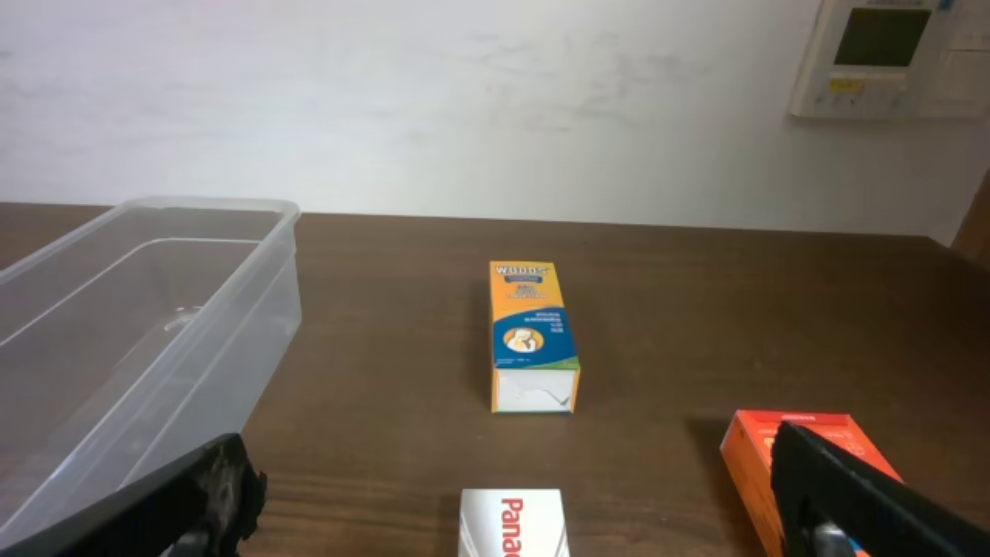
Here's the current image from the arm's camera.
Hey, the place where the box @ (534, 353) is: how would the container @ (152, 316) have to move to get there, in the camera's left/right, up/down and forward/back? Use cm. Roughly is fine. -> right: 30 cm, down: 2 cm, back: 7 cm
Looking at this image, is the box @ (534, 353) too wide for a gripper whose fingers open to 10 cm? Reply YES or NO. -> NO
